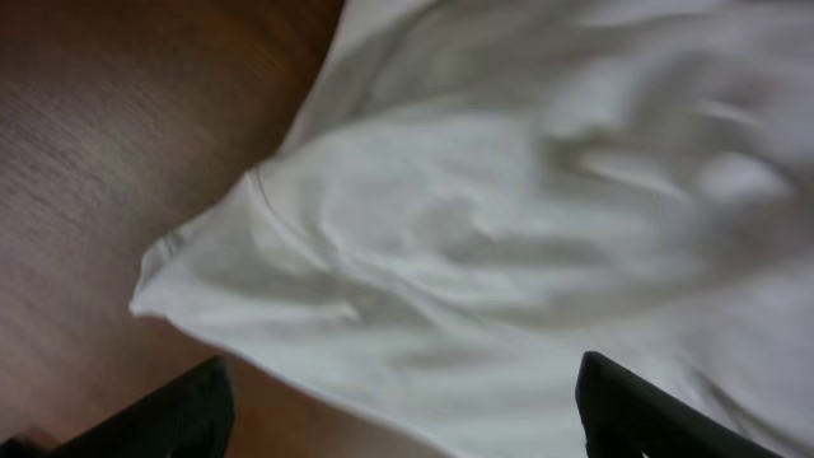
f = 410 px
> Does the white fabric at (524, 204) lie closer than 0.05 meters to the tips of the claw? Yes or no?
no
